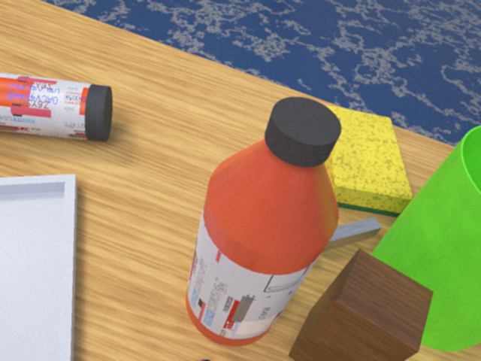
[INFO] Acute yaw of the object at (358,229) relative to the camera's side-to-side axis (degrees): 22
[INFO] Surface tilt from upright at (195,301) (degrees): 0
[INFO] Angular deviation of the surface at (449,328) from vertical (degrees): 2
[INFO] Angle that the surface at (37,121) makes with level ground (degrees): 79
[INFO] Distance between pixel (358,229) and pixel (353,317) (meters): 0.140
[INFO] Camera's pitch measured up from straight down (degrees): 42
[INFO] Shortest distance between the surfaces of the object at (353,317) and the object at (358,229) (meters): 0.052
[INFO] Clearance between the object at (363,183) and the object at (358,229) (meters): 0.017
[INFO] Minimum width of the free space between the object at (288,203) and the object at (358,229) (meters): 0.050
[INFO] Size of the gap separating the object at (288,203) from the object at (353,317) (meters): 0.018
